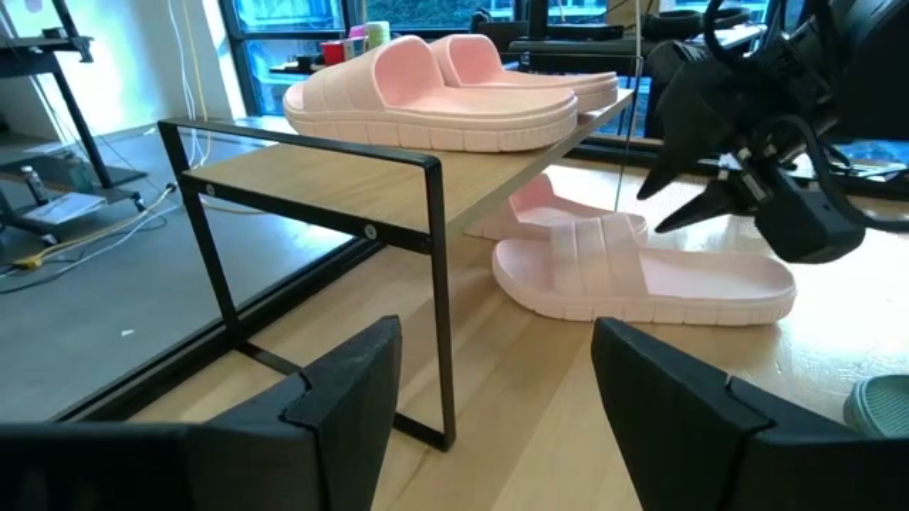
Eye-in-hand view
the pink slide offset from the gripper tips along pointing direction ... 24.5 centimeters
sideways offset of the pink slide from fingertips ... Right by 13.5 centimeters
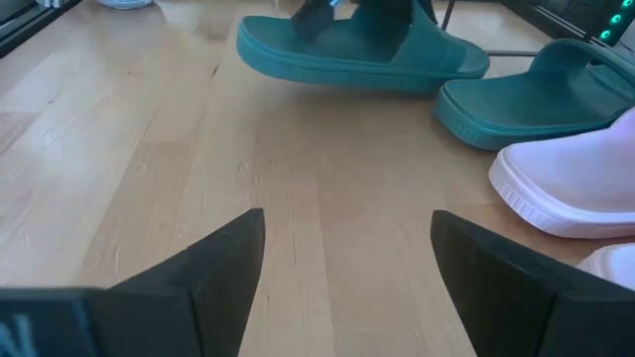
the dark green slide offset from the gripper tips along pointing direction ... 21.8 centimeters
sideways offset of the dark green slide from fingertips ... Right by 3.0 centimeters
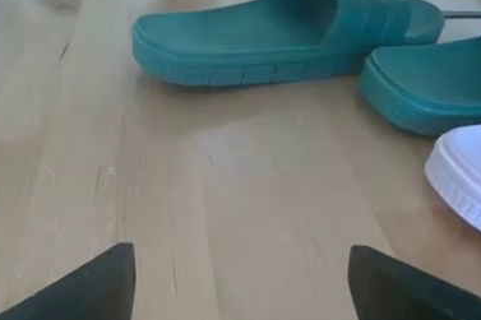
the green slides offset from the gripper tips along pointing direction ... 24.7 centimeters
sideways offset of the green slides from fingertips ... Right by 5.3 centimeters
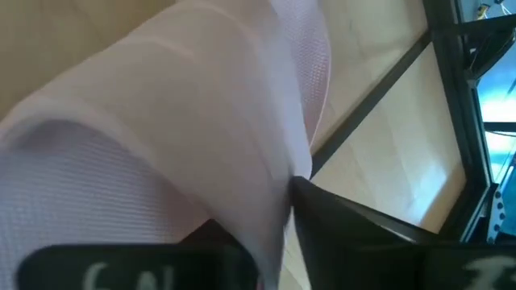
sideways offset of the pink strap at pixel (161, 145) from fingertips ... Left by 4.2 centimeters
